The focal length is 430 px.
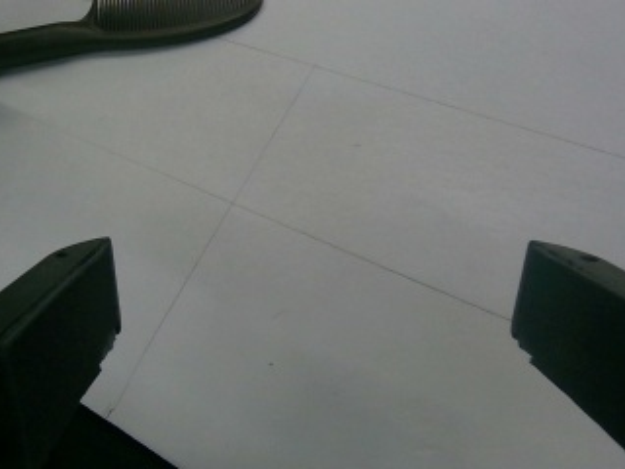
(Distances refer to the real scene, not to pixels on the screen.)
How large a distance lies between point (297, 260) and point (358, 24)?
0.15 meters

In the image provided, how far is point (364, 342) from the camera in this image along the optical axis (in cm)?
17.6

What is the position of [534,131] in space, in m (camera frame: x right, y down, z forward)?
(0.106, -0.049, 0.213)

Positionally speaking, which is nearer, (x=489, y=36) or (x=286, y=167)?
(x=286, y=167)

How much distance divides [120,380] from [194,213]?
0.267ft

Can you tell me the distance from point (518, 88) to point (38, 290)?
0.757ft

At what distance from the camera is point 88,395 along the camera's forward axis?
172mm

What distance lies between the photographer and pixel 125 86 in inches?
9.30

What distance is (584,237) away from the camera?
191mm

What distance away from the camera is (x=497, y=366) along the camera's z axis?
17.1 cm

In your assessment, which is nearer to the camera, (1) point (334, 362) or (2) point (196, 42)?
(1) point (334, 362)

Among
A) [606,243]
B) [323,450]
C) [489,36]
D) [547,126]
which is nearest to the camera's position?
[323,450]

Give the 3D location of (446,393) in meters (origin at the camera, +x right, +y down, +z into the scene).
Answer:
(0.051, 0.061, 0.168)

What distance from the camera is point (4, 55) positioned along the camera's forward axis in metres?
0.24

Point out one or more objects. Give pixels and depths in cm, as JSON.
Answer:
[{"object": "comb", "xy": [104, 30], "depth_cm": 24.2}]

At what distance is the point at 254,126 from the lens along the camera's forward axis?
0.22 m

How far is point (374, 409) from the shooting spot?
167 mm

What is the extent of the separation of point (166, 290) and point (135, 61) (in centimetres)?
14.5
